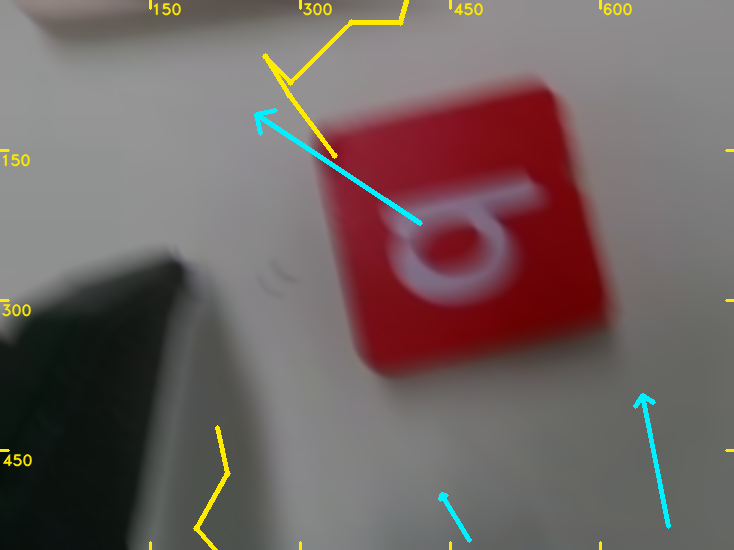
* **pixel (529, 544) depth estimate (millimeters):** 121
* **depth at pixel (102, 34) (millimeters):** 125
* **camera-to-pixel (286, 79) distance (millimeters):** 124
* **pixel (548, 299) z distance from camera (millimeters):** 106
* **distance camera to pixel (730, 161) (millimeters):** 122
